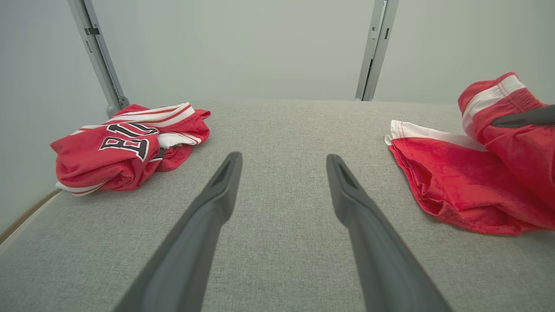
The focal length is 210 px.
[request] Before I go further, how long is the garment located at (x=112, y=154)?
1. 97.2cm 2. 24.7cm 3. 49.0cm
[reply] 2.
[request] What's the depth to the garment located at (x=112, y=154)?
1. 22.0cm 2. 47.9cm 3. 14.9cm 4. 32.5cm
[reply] 1.
